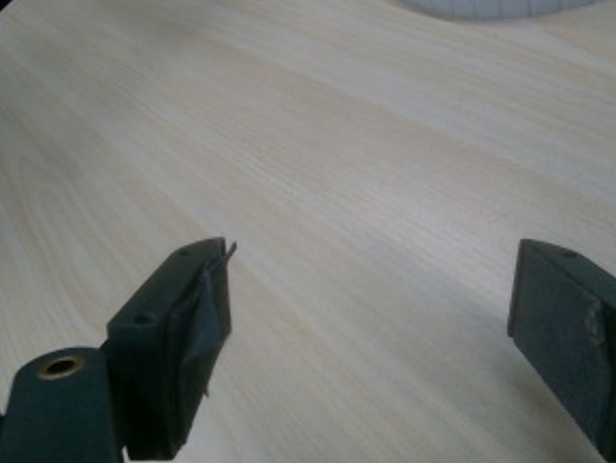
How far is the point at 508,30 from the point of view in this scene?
0.173 meters

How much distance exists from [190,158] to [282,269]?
8.4 cm

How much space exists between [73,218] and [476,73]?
0.657 ft

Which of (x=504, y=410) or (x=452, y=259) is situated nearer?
(x=504, y=410)

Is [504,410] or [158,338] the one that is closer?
[158,338]

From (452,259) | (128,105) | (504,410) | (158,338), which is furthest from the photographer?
(128,105)

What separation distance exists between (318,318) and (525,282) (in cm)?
7.6

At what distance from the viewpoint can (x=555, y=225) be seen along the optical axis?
0.438 feet

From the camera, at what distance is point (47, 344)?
0.204 metres

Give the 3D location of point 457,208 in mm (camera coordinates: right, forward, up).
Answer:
(49, 150, 8)

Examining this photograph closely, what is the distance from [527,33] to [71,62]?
0.290m

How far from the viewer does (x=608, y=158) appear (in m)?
0.135

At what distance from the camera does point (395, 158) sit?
16.9cm

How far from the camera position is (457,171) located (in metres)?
0.156

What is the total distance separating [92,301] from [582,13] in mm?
225

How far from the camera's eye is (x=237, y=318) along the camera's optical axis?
6.58 inches

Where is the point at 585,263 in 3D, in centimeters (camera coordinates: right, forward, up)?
(5.1, 8.2, -0.6)

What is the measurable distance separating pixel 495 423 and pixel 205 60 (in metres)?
0.222

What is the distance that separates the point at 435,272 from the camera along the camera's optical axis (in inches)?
5.63

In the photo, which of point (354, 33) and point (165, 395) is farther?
point (354, 33)

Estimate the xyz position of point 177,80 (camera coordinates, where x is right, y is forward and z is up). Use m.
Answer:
(-0.070, 0.256, 0.082)

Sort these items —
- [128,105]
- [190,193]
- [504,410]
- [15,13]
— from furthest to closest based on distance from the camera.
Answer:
[15,13], [128,105], [190,193], [504,410]

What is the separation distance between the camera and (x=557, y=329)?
0.082 m
